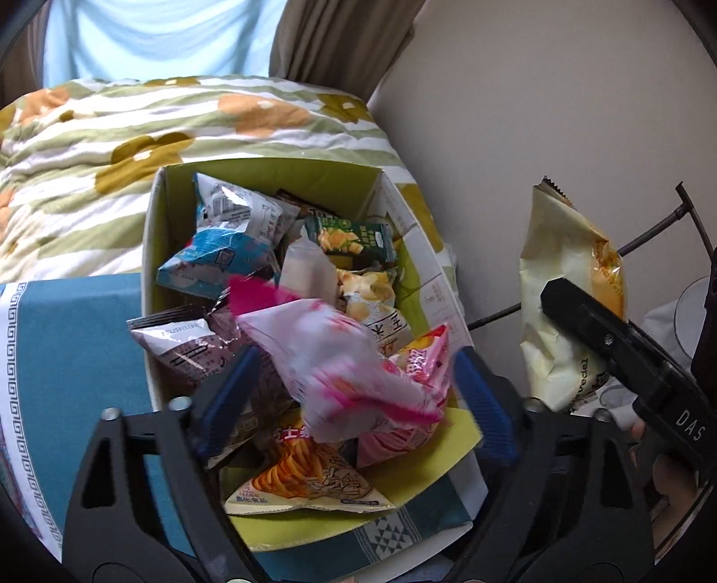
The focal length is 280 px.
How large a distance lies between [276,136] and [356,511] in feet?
2.865

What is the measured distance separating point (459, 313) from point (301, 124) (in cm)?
80.7

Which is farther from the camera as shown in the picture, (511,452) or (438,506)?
(438,506)

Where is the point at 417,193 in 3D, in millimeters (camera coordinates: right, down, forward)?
(191, -262, 844)

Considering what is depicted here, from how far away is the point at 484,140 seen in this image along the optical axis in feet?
2.356

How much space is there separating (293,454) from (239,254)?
0.471ft

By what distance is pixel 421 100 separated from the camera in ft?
3.084

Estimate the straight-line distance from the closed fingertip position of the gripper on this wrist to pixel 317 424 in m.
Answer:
0.043

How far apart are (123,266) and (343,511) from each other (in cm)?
55.5

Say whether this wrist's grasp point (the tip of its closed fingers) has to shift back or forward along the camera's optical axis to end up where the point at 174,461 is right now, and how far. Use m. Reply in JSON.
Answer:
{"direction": "back", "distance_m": 0.086}

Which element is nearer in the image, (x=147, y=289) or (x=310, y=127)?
(x=147, y=289)

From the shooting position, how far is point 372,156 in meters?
0.859

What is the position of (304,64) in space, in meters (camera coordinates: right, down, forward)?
(-0.236, -0.927, 0.939)

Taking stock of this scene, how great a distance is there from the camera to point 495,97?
641 mm

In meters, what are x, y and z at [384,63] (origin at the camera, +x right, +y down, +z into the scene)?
(0.126, -1.016, 1.041)

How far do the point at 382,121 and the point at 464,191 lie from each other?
0.623 meters

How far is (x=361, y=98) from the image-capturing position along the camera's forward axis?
4.022 feet

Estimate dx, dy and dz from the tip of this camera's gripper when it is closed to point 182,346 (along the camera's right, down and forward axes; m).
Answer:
(-0.102, 0.007, 0.002)

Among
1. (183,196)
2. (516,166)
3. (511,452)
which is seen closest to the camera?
(511,452)

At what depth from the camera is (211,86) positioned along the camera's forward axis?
731 mm

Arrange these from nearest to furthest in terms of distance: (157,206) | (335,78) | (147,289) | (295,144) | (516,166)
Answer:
(147,289)
(157,206)
(516,166)
(295,144)
(335,78)

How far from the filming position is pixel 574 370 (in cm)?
11.5

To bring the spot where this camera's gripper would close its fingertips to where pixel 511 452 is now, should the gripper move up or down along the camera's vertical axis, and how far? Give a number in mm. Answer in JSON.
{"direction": "down", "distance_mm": 18}

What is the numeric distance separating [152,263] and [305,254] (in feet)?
0.416

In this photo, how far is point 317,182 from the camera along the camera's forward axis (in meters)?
0.301

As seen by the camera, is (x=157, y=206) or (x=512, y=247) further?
(x=512, y=247)

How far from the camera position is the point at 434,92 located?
86.7 centimetres
